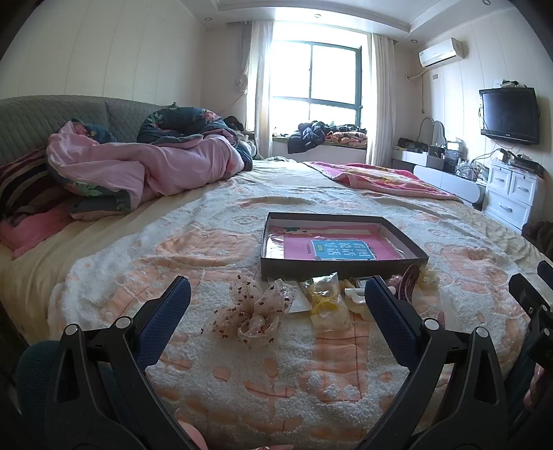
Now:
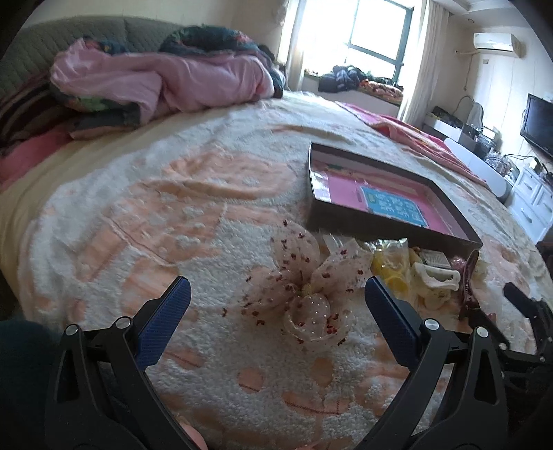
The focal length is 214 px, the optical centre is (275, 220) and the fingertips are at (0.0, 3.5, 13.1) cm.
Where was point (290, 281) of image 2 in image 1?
[242, 311]
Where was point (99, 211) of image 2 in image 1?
[113, 279]
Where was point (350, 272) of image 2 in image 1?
[279, 300]
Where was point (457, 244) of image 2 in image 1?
[397, 265]
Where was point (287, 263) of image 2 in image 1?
[241, 301]
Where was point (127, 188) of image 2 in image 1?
[131, 263]
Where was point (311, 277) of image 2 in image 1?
[253, 306]
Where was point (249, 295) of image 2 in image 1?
[216, 321]
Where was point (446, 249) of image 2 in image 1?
[388, 272]
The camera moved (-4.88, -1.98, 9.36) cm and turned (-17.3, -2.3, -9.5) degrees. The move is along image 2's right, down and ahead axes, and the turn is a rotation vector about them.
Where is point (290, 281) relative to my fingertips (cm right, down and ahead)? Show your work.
Same point in image 1: (242, 311)
Lens distortion: too large to triangulate
Estimated depth ≈ 15.0 cm
Right of the camera = (x − centre x) × depth ÷ focal length = (290 − 275) × 15.0 ÷ 214 = 1.1 cm
Down from the camera = (y − centre y) × depth ÷ focal length = (281 − 220) × 15.0 ÷ 214 = 4.3 cm
Offset = (right, down, depth) − fingertips = (1.1, 4.3, 15.0) − (0.0, 3.5, 13.1) = (1.1, 0.8, 1.9) cm
Would closing now pinch that exact spot? no
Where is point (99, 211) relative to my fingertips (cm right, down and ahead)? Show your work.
Same point in image 1: (113, 279)
Lens distortion: too large to triangulate
Estimated depth ≈ 18.2 cm
Right of the camera ≈ -20.3 cm
Down from the camera ≈ -1.1 cm
Offset = (right, down, depth) − fingertips = (-20.3, -1.1, 18.2) − (0.0, 3.5, 13.1) = (-20.3, -4.6, 5.1) cm
Would closing now pinch that exact spot? no
